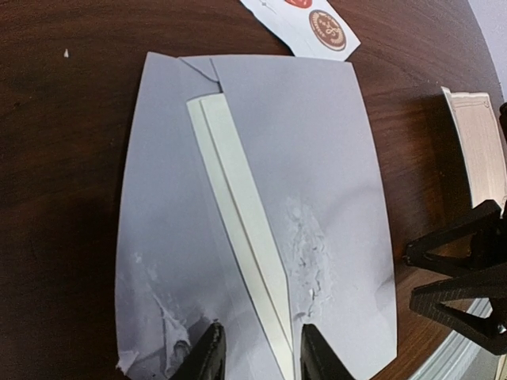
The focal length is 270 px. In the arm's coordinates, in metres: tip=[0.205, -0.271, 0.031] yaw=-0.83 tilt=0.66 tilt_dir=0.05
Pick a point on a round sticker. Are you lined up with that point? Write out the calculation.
Round sticker: pixel (326, 28)
Going straight down, the gripper lands at: (238, 314)
Gap right in the picture ≈ 0.055 m
Gap up in the picture ≈ 0.169 m
Picture right, in the arm's axes = (cos(yaw), sin(yaw)) = (cos(-0.83), sin(-0.83)) = (0.675, -0.738)
Picture up, in the arm's axes = (-sin(yaw), cos(yaw)) = (0.738, 0.675)
Move = gap right · picture right + gap up · picture up = 0.055 · (0.675, -0.738) + 0.169 · (0.738, 0.675) = (0.162, 0.073) m
Target = tip + move = (0.205, -0.271) + (0.162, 0.073) = (0.367, -0.198) m
Length of the move = √(0.162² + 0.073²) = 0.178 m
Lined up (within 0.02 m)? 0.178 ≥ 0.02, so no
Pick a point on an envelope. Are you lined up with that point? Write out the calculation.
Envelope: pixel (298, 116)
Going straight down, the gripper lands at: (238, 314)
Gap right in the picture ≈ 0.030 m
Gap up in the picture ≈ 0.098 m
Picture right, in the arm's axes = (cos(yaw), sin(yaw)) = (cos(-0.83), sin(-0.83)) = (0.675, -0.738)
Picture up, in the arm's axes = (-sin(yaw), cos(yaw)) = (0.738, 0.675)
Move = gap right · picture right + gap up · picture up = 0.030 · (0.675, -0.738) + 0.098 · (0.738, 0.675) = (0.093, 0.044) m
Target = tip + move = (0.205, -0.271) + (0.093, 0.044) = (0.298, -0.227) m
Length of the move = √(0.093² + 0.044²) = 0.103 m
Lined up (within 0.02 m)? 0.103 ≥ 0.02, so no
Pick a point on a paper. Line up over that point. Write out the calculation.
Paper: pixel (309, 25)
Going straight down, the gripper lands at: (238, 314)
Gap right in the picture ≈ 0.041 m
Gap up in the picture ≈ 0.163 m
Picture right, in the arm's axes = (cos(yaw), sin(yaw)) = (cos(-0.83), sin(-0.83)) = (0.675, -0.738)
Picture up, in the arm's axes = (-sin(yaw), cos(yaw)) = (0.738, 0.675)
Move = gap right · picture right + gap up · picture up = 0.041 · (0.675, -0.738) + 0.163 · (0.738, 0.675) = (0.148, 0.080) m
Target = tip + move = (0.205, -0.271) + (0.148, 0.080) = (0.353, -0.191) m
Length of the move = √(0.148² + 0.080²) = 0.168 m
Lined up before moving (within 0.02 m)? 0.168 ≥ 0.02, so no
